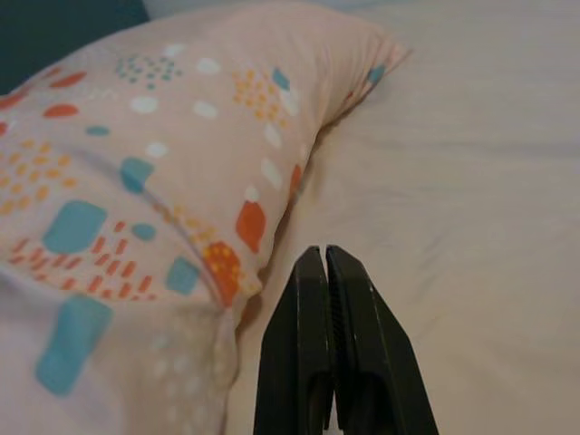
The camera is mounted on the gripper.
Operator: Find the distance between the spot at pixel (80, 214) and the camera. Report lengths in metres. Number only.
Robot: 0.186
Operator: The spot at pixel (357, 169): more than 0.2 m from the lens or not?
Robot: yes
Operator: how far is the spot at pixel (181, 139) from the spot at pixel (181, 134) in real life
Report lengths in metres. Number only.
Robot: 0.004
Operator: At what distance from the camera does the spot at pixel (283, 332) appear? Report lengths in metres. Number only.
Robot: 0.076
Operator: How far off is the spot at pixel (181, 139) from whoever took this picture? Report lengths in metres. Number only.
Robot: 0.238
Operator: Camera distance of the spot at pixel (178, 314)? Report lengths in metres. Number only.
Robot: 0.174
Operator: The spot at pixel (264, 82) is it farther from camera than the spot at pixel (181, 134)?
Robot: yes
